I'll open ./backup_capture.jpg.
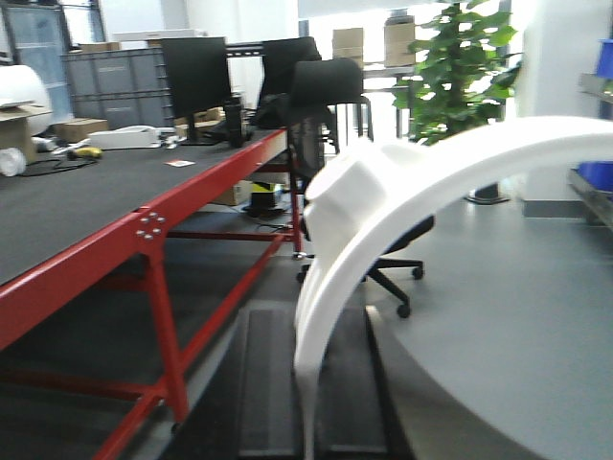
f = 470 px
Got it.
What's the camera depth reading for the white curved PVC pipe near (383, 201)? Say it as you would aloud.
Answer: Nine centimetres.
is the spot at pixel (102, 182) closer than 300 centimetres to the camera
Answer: Yes.
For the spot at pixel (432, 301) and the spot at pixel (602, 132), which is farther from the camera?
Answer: The spot at pixel (432, 301).
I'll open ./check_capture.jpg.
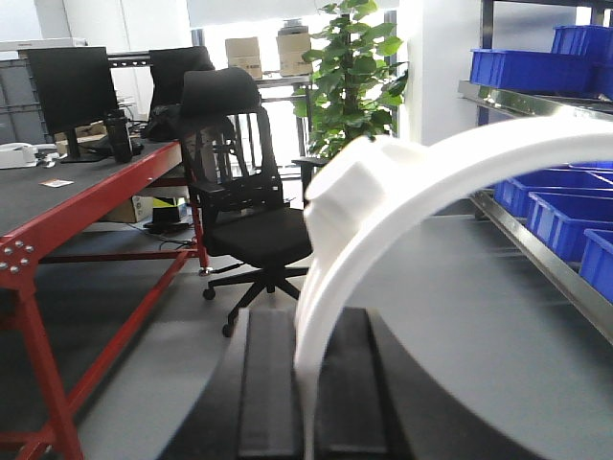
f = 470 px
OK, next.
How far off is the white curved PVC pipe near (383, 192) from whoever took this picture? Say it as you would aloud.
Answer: Nine centimetres.
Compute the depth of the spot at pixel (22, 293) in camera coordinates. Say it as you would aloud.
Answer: One hundred twenty centimetres.
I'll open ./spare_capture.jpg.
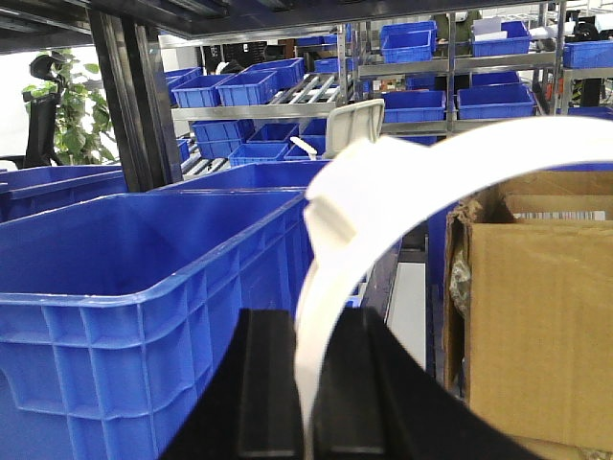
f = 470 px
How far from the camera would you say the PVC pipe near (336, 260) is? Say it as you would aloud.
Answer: Nine centimetres.
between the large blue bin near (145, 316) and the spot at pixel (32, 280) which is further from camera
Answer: The spot at pixel (32, 280).
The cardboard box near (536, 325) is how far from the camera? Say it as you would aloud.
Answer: Thirty-three centimetres.
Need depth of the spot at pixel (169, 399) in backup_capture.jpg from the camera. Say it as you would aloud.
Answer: One hundred fifty-two centimetres.
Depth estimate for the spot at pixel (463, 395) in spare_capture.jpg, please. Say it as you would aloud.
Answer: Forty centimetres.
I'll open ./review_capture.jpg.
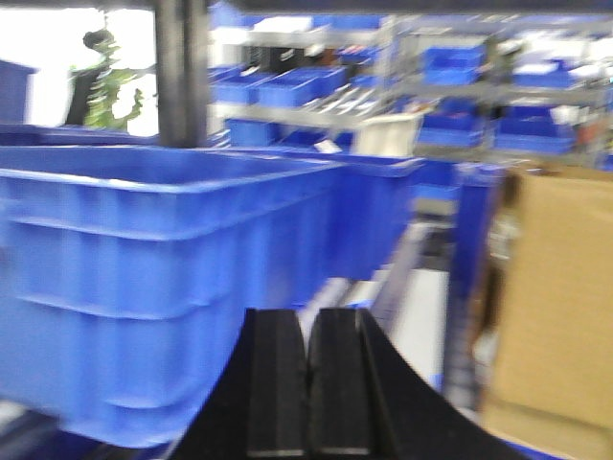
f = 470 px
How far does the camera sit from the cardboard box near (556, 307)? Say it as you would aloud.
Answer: Thirty-one centimetres.
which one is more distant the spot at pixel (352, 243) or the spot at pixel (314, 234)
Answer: The spot at pixel (352, 243).
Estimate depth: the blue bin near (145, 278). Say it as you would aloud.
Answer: Twenty-seven centimetres.
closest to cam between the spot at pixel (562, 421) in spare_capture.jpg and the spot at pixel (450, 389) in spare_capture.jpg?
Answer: The spot at pixel (562, 421) in spare_capture.jpg.
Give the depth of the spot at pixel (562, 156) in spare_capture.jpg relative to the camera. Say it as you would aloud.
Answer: Nine centimetres.
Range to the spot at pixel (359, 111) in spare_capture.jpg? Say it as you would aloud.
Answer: Two hundred twenty-six centimetres.
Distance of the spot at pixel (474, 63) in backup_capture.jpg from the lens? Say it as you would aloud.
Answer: Two hundred ninety-five centimetres.
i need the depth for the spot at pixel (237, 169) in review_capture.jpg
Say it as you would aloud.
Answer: Seventy centimetres.
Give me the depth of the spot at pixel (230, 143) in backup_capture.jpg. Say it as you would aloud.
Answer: Two hundred two centimetres.
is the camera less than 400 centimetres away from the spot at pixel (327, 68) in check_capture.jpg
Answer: Yes.
